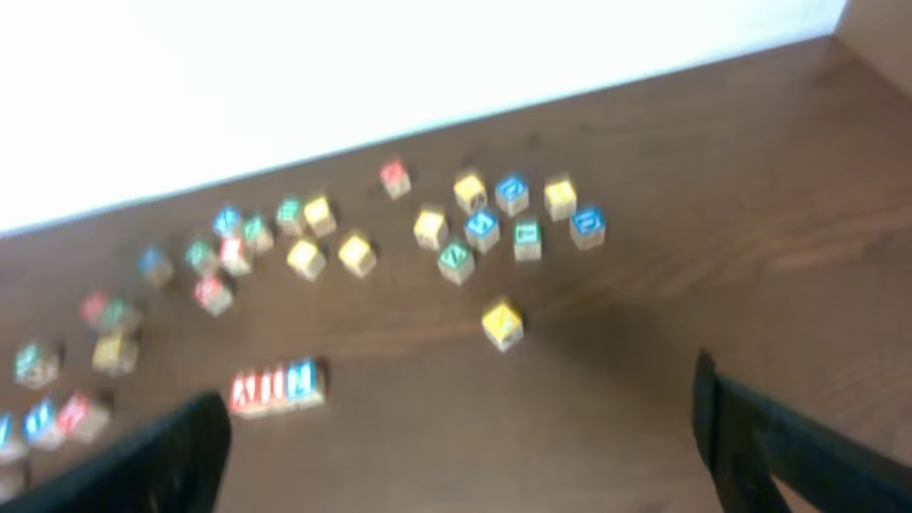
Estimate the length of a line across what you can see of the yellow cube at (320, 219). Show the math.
Actual size ~ 4.7 cm
Edge pixels: (313, 200), (325, 233)
Size in pixels = sqrt((325 - 313)**2 + (233 - 200)**2) = 35 px
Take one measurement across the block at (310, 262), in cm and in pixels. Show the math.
Actual size ~ 4.5 cm
Edge pixels: (294, 245), (320, 272)
Size in pixels = sqrt((320 - 294)**2 + (272 - 245)**2) = 37 px
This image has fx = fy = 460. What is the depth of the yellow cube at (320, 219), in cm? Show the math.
Depth = focal length * actual size / size in pixels = 460 * 4.7 / 35 = 61.8 cm
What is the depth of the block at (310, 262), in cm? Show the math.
Depth = focal length * actual size / size in pixels = 460 * 4.5 / 37 = 55.9 cm
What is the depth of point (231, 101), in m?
0.629
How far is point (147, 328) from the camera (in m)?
0.586
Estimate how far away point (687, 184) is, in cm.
55.6
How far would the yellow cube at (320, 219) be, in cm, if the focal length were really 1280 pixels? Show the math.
Depth = focal length * actual size / size in pixels = 1280 * 4.7 / 35 = 171.9 cm
